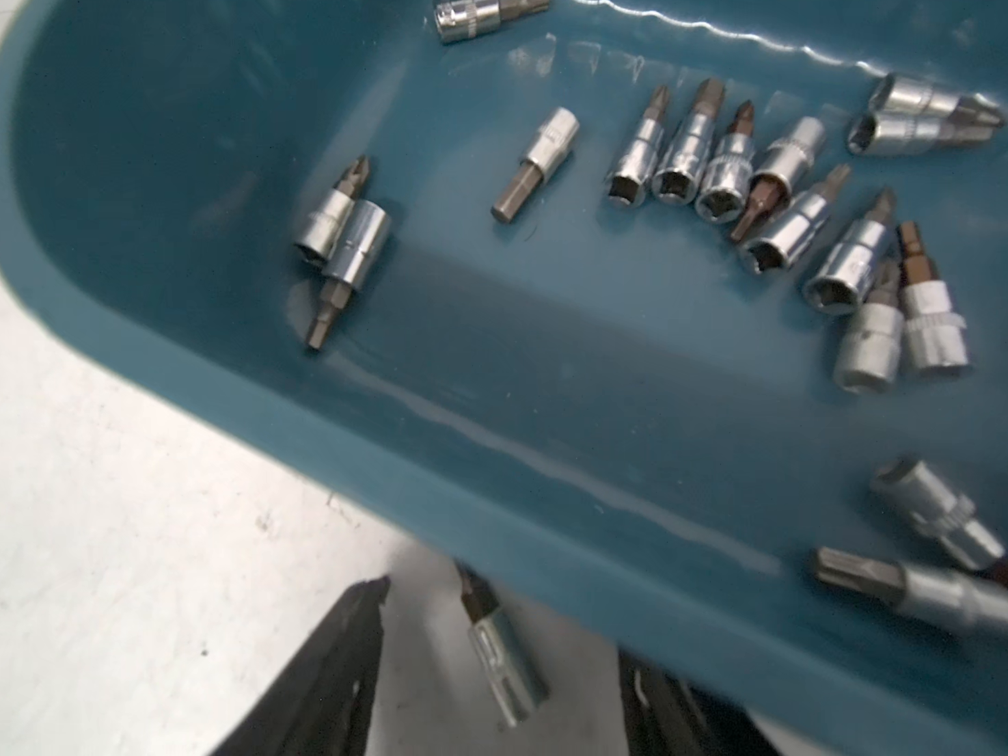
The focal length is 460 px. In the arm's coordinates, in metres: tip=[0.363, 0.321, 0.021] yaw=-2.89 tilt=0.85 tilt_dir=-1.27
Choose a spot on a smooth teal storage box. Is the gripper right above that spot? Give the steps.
Smooth teal storage box: at (566, 395)
Spot straight below the gripper: (504, 607)
Offset right in the picture ≈ 0.015 m
Offset up in the picture ≈ 0.043 m
Picture right, in the arm's axes = (cos(yaw), sin(yaw)) = (cos(-2.89), sin(-2.89)) = (-0.969, -0.249)
Picture up, in the arm's axes = (-sin(yaw), cos(yaw)) = (0.249, -0.969)
Move = offset right × picture right + offset up × picture up = 0.015 × (-0.969, -0.249) + 0.043 × (0.249, -0.969) = (-0.004, -0.045) m
Target = tip + move = (0.363, 0.321) + (-0.004, -0.045) = (0.359, 0.276) m
Distance to move = √((-0.004)² + (-0.045)²) = 0.045 m
Lined up (within 0.02 m)? 0.045 ≥ 0.02, so no
